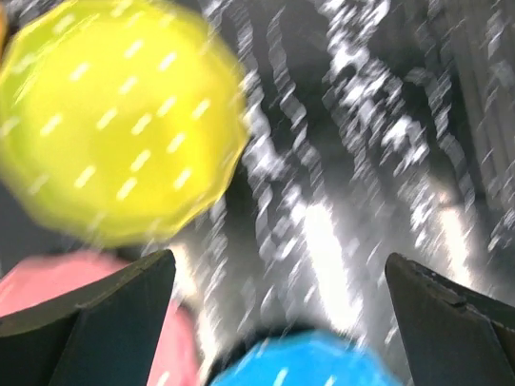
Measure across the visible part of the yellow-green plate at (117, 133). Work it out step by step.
True size: about 19.2 cm
Edges: (2, 69), (233, 168)
Size in pixels = sqrt((233 - 2)^2 + (168 - 69)^2) = 251 px
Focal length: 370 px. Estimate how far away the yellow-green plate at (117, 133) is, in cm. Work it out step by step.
Distance from the camera = focal length * true size / size in pixels = 370 * 19.2 / 251 = 28.3 cm
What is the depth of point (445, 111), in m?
0.35
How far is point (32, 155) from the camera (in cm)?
29.7
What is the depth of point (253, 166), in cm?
33.0
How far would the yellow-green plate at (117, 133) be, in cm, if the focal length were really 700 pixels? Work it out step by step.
Distance from the camera = focal length * true size / size in pixels = 700 * 19.2 / 251 = 53.5 cm
